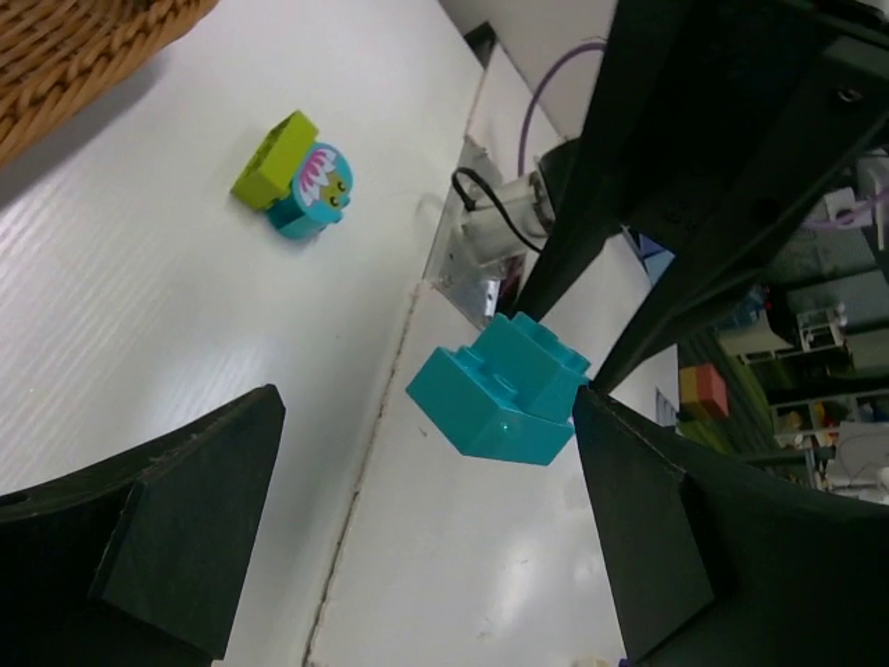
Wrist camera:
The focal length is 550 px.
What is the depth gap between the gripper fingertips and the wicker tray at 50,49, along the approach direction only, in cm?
19.4 cm in the pointing direction.
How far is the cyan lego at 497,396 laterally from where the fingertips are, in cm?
About 2.1 cm to the right, I think.
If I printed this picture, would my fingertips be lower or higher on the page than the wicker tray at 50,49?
The fingertips are lower in the picture.
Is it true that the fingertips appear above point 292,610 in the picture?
Yes.
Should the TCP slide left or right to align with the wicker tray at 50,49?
That's left.
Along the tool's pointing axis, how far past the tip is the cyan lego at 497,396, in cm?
About 0.9 cm along the axis.
